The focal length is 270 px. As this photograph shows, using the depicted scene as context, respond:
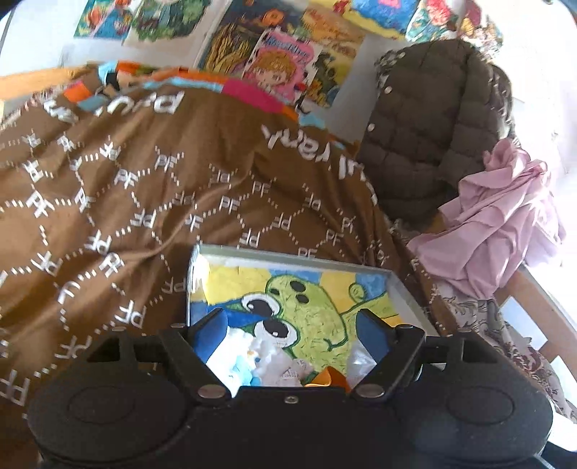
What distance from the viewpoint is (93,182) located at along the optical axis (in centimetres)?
28.8

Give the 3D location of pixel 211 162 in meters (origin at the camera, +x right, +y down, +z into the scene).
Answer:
(-0.136, -0.147, 0.428)

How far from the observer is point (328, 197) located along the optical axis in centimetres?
51.4

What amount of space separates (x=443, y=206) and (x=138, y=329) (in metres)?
0.66

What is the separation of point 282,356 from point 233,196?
276 mm

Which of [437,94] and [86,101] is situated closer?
[86,101]

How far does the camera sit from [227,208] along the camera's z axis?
0.42 meters

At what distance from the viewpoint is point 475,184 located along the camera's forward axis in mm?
516

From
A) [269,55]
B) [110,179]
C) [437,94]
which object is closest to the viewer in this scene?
[110,179]

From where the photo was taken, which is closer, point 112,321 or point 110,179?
point 112,321

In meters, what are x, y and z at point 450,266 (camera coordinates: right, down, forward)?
(0.315, 0.035, 0.473)

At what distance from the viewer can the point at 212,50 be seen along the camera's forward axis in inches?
27.86

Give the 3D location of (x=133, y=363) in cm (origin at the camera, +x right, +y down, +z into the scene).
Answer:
(-4.8, 3.5, 6.6)

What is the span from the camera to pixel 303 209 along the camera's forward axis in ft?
1.59

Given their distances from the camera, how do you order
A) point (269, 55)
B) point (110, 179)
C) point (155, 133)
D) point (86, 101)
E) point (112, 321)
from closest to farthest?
point (112, 321) < point (110, 179) < point (155, 133) < point (86, 101) < point (269, 55)

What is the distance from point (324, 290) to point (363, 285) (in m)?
0.08

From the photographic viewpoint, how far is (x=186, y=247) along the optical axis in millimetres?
341

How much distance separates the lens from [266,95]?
1.883ft

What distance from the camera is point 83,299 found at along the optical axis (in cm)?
19.5

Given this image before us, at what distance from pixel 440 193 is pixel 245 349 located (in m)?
0.62

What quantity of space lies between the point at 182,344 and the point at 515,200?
63.8 cm

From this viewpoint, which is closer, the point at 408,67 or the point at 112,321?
the point at 112,321

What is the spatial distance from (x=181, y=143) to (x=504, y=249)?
0.64 meters
